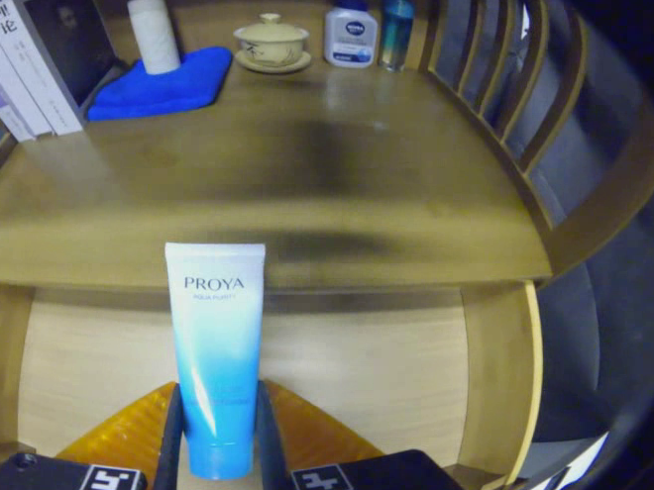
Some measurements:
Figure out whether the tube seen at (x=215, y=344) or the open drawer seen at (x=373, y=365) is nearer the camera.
tube
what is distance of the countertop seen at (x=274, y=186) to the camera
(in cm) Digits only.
21.9
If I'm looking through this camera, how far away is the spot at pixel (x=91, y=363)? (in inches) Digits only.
8.5
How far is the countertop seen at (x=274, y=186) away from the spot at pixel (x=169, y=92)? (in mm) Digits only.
168
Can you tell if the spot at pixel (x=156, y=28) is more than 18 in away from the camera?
no
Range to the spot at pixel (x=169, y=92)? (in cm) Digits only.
25.0
